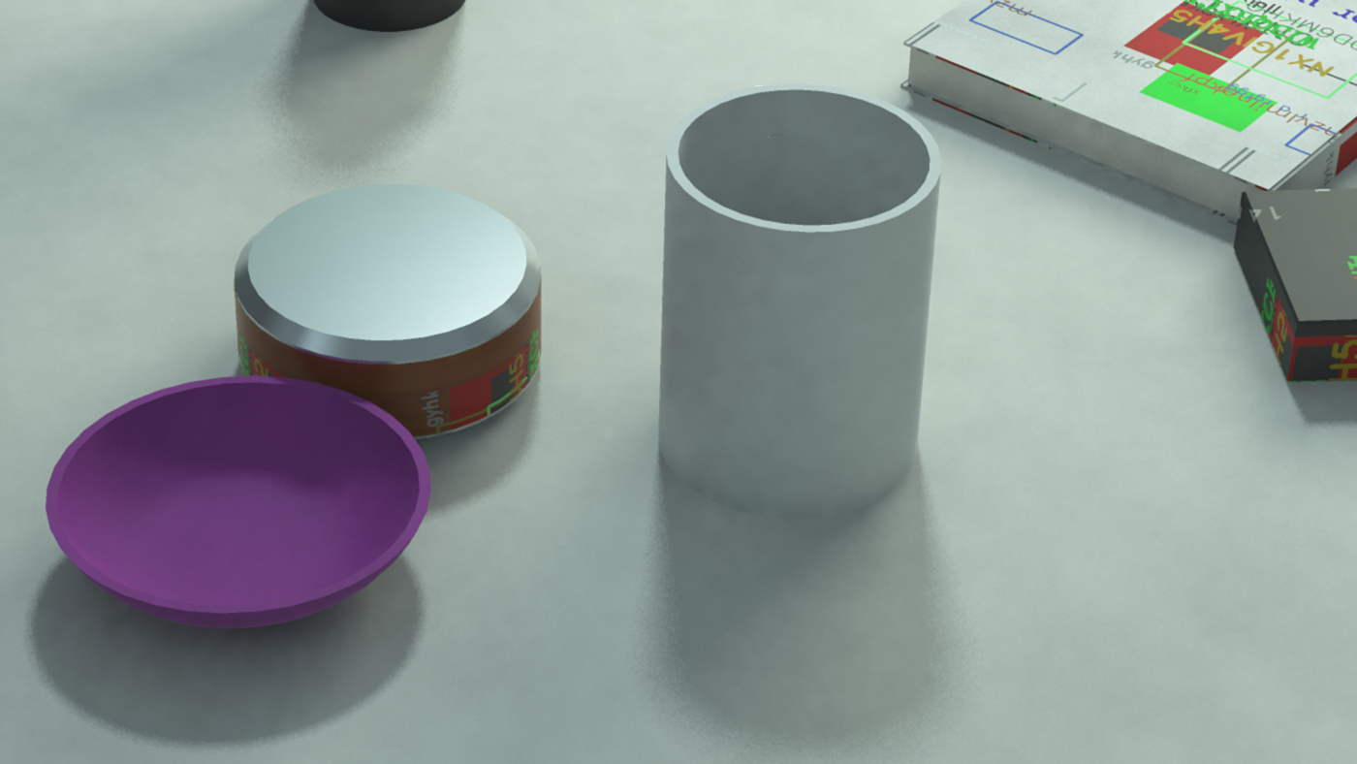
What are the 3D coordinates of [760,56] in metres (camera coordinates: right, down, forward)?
(0.027, -0.106, 1.082)

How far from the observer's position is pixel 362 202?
0.943 m

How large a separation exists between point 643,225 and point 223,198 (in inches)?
5.03

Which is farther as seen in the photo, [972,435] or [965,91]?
[965,91]

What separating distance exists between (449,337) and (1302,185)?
0.283 m

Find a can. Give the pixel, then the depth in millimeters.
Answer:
(394, 303), 903 millimeters

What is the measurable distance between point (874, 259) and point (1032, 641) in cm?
10.6

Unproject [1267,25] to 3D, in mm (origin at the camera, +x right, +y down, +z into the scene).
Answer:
(190, -115, 1073)

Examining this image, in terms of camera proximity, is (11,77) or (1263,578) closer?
(1263,578)

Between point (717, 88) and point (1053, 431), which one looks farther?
point (717, 88)

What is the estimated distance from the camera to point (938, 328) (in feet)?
3.153

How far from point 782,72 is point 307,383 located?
24.6 cm

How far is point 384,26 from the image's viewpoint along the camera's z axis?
108.7cm

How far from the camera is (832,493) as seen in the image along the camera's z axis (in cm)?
88.5

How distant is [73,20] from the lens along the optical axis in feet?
3.572

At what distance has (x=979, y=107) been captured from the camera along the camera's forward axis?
1.054 m

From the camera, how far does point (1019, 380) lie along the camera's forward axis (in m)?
0.941

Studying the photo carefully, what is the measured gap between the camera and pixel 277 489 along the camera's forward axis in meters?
0.886
